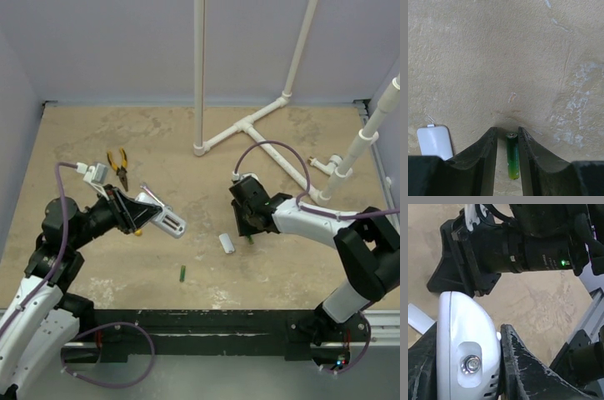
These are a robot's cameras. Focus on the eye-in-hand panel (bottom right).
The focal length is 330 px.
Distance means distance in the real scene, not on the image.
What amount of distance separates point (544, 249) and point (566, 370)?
12.67 inches

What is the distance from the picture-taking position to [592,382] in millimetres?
608

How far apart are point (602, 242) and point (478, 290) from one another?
0.501 ft

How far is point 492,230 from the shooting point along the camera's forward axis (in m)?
0.361

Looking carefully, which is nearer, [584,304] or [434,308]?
[434,308]

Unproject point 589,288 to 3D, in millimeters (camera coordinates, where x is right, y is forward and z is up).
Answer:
(220, 875, 37)

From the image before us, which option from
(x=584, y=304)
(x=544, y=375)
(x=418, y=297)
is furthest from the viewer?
(x=584, y=304)

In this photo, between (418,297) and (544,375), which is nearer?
(544,375)

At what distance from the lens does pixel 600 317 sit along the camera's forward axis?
2.653 feet

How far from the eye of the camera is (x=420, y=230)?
485 millimetres

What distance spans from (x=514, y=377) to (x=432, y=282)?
0.363m

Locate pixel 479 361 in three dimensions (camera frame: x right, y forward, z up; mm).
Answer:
(-8, 97, -17)

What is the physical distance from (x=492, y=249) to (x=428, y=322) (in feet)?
0.450

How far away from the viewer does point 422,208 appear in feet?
1.656

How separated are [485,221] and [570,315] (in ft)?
1.285

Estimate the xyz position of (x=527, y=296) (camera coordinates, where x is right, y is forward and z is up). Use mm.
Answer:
(40, 619, 12)

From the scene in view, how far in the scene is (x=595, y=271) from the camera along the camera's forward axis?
329 millimetres

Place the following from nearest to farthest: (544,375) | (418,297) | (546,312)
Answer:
(544,375) → (418,297) → (546,312)

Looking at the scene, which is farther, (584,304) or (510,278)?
(584,304)

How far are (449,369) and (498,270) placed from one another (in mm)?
284

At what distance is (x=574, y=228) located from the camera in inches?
12.11

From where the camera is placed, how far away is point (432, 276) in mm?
431

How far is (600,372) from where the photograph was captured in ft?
1.880
